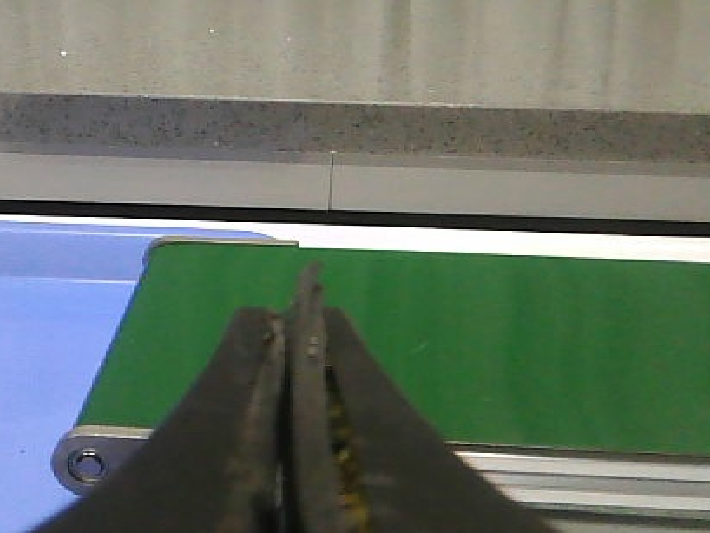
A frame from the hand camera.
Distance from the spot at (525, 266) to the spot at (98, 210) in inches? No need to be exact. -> I get 13 in.
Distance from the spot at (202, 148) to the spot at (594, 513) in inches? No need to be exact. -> I get 15 in.
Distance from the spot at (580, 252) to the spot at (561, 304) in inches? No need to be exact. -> I get 8 in.
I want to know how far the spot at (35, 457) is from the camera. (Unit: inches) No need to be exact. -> That's 15 in.
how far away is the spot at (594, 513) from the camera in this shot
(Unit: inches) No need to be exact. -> Approximately 13 in.
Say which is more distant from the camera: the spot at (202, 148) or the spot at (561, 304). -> The spot at (202, 148) is the farther one.
